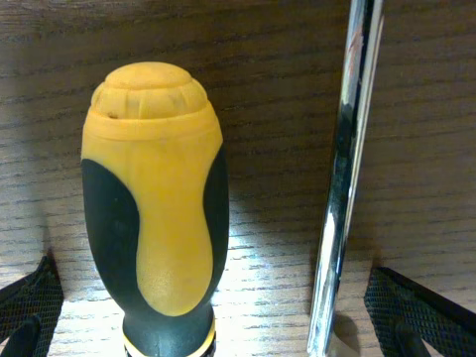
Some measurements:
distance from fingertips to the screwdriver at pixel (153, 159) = 6cm
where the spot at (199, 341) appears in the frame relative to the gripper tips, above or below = below
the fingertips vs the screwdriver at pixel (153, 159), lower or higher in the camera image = lower
